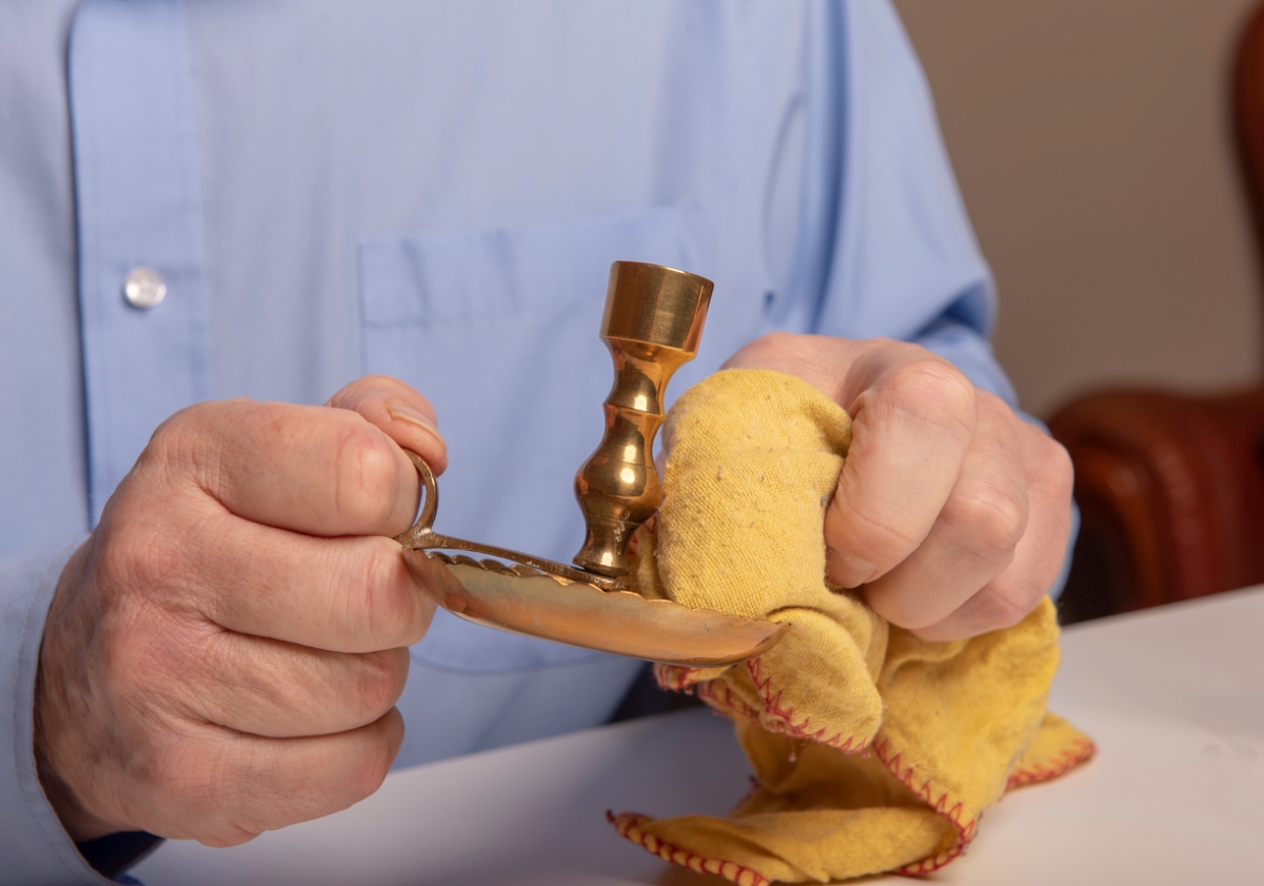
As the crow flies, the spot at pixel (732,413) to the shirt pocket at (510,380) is 204 mm.
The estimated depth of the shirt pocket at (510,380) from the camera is 500 mm.
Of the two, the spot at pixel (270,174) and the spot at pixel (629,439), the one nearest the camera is the spot at pixel (629,439).
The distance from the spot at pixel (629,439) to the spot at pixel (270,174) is 213 mm.
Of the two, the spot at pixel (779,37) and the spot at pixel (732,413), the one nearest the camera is the spot at pixel (732,413).
